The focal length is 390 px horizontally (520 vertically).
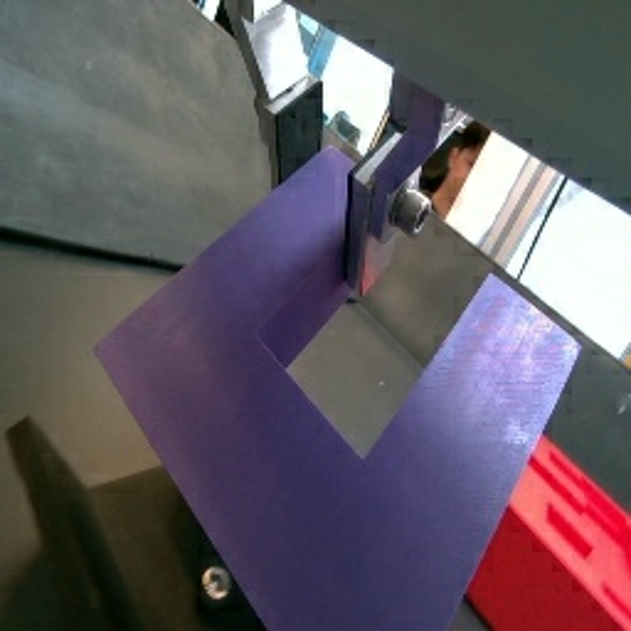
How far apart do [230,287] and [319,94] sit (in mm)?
63

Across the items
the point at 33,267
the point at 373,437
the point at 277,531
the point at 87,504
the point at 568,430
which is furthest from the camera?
the point at 568,430

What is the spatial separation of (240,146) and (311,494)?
0.36 meters

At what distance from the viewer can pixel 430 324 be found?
540 mm

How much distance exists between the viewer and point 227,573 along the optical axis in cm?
13.7

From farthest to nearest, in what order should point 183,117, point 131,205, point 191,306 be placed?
point 183,117, point 131,205, point 191,306

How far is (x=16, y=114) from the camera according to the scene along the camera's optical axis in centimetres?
22.8

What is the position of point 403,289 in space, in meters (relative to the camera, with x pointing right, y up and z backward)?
(0.138, 0.028, -0.565)

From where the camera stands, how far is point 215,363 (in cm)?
10.3

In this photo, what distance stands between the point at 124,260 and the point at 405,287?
39.7 centimetres

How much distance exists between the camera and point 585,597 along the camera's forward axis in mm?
197

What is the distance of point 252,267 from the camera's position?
0.12 meters

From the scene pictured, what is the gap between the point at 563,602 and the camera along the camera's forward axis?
0.20 metres

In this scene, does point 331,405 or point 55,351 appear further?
point 331,405

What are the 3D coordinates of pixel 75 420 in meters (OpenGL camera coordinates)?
(-0.100, -0.034, -0.163)

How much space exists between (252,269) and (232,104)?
1.089ft

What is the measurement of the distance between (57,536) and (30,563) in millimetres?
43

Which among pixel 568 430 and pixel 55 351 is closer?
pixel 55 351

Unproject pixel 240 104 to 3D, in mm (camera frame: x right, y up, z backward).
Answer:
(-74, 170, -413)

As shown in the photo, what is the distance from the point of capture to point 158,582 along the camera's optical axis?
0.13 m

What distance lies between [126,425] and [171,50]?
27.4 centimetres

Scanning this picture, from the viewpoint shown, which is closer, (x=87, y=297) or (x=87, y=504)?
(x=87, y=504)

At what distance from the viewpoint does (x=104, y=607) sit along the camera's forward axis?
11.4 centimetres
